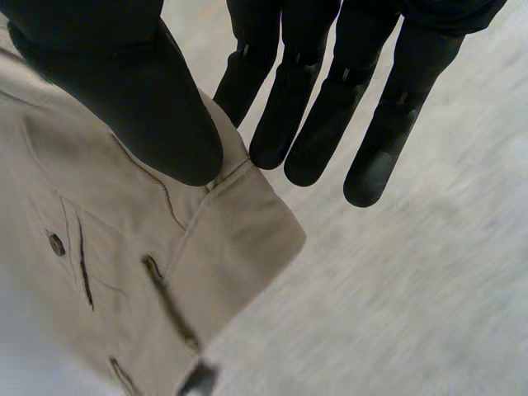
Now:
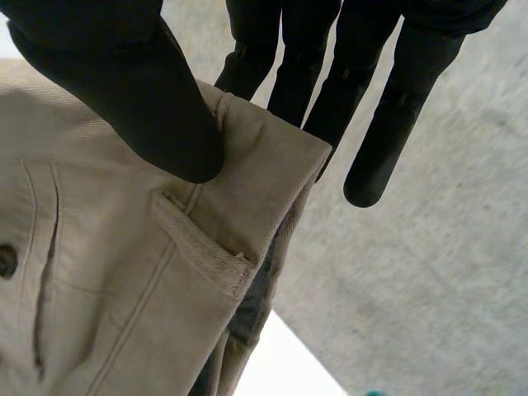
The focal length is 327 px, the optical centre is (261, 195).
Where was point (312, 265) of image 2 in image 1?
[252, 359]
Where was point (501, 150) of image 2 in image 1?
[451, 240]
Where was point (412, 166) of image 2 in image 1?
[367, 249]
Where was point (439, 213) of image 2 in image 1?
[394, 302]
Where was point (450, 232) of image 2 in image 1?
[407, 325]
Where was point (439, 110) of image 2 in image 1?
[393, 194]
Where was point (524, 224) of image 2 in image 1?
[478, 320]
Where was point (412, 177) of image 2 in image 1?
[366, 261]
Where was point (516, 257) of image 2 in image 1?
[473, 357]
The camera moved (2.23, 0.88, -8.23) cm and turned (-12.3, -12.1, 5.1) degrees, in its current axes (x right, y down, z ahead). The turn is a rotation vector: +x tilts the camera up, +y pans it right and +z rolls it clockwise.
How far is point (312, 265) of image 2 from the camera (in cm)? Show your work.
In image 1: (252, 359)
Lens distortion: small
With the camera's turn undone = (252, 359) rotated by (12.3, 12.1, -5.1) degrees = (331, 278)
Shift in x = 331 - 312 = 19 px
Pixels from centre = 331 - 261 = 70 px
Depth = (focal length * move right - pixels from centre * move ahead) / shift = (327 * 2.23 - 70 * (-8.23)) / 19 = (729.21 - (-576.1)) / 19 = 1305.31 / 19 = 68.7 cm
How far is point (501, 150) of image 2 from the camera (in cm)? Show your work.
In image 1: (451, 240)
Lens distortion: small
With the camera's turn undone = (451, 240) rotated by (12.3, 12.1, -5.1) degrees = (558, 148)
Shift in x = 558 - 501 = 57 px
Pixels from centre = 558 - 261 = 297 px
Depth = (focal length * move right - pixels from centre * move ahead) / shift = (327 * 2.23 - 297 * (-8.23)) / 57 = (729.21 - (-2444.31)) / 57 = 3173.52 / 57 = 55.7 cm
